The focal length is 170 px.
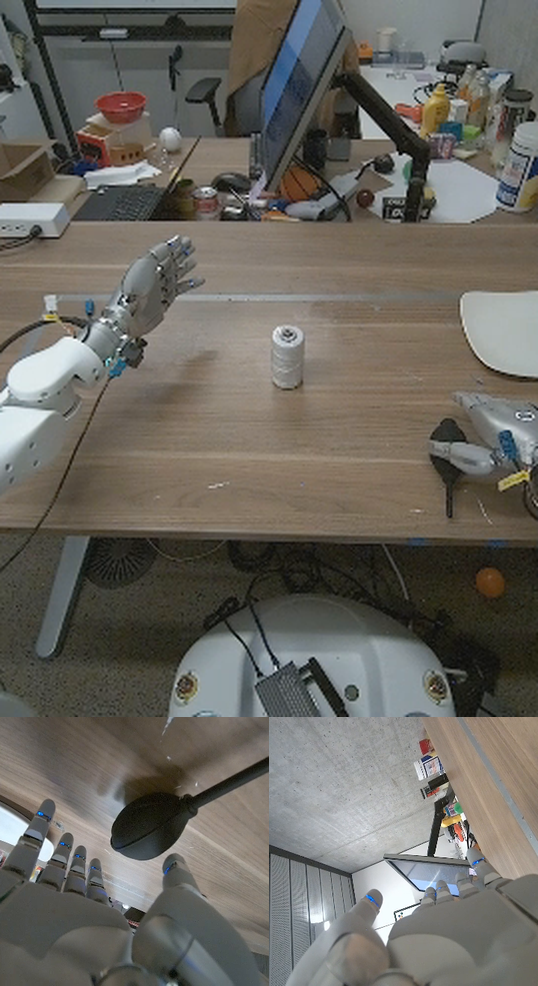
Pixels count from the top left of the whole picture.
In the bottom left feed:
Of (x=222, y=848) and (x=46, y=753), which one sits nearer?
(x=46, y=753)

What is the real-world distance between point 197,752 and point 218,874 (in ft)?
0.63

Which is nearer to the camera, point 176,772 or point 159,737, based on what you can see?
point 159,737

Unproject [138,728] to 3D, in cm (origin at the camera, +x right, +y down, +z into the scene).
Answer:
(0.2, -7.5, 11.3)

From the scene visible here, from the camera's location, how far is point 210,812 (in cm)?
16.4

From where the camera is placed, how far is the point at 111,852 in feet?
1.00

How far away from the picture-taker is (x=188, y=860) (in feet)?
0.83

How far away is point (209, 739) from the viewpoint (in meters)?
0.11

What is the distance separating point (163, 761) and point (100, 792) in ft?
0.23

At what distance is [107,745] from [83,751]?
0.074 feet

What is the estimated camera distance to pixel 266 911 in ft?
1.12

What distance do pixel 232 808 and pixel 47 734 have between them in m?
0.16

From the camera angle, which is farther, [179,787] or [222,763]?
[179,787]

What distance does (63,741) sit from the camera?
13.0 centimetres

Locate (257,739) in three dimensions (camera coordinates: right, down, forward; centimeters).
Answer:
(6.7, -5.8, 10.9)

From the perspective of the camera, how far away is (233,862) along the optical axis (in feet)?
0.74

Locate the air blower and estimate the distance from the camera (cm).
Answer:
(157, 825), 13.3 cm

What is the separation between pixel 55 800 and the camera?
0.20 m
